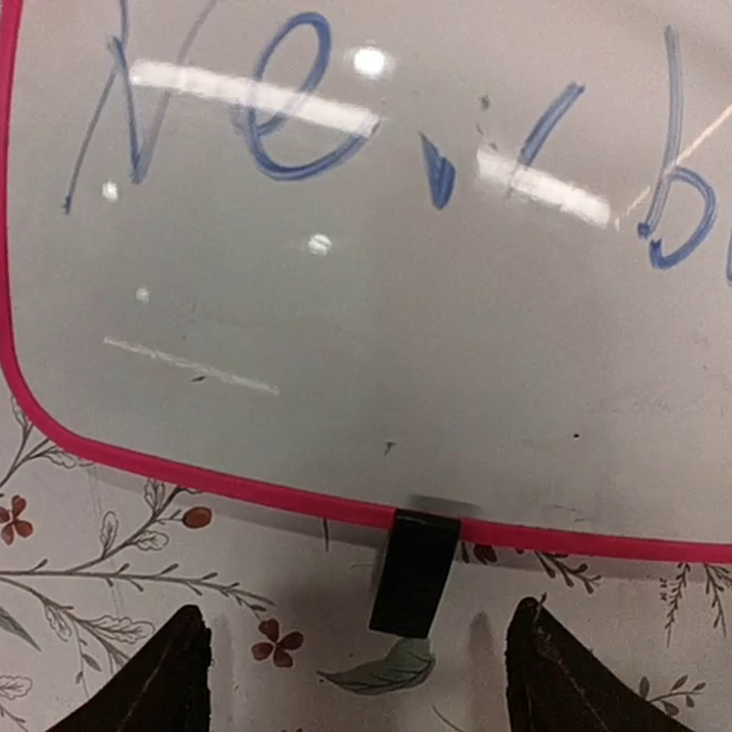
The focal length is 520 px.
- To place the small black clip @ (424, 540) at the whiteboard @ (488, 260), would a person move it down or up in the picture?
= up
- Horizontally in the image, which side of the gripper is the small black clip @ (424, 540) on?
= right
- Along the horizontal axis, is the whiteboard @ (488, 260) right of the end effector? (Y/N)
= Y
